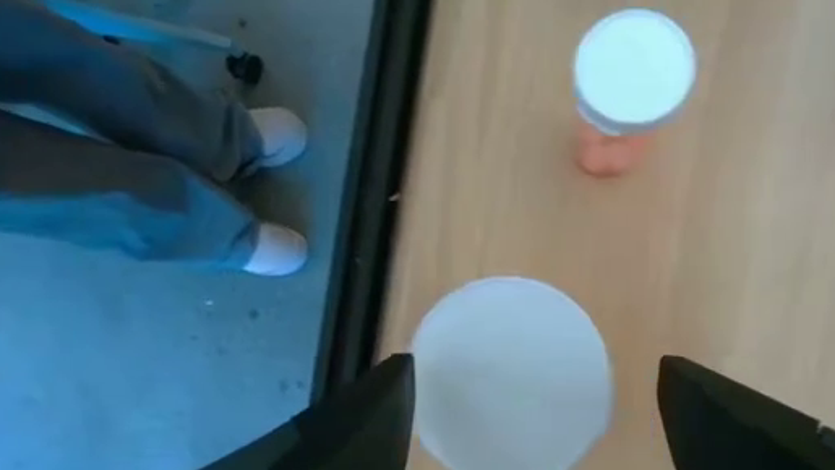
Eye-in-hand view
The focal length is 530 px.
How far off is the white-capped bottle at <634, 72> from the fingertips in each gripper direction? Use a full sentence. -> Getting the fingertips onto the white-capped bottle at <634, 72> requires moving 20 millimeters to the right, 59 millimeters up and 27 millimeters forward.
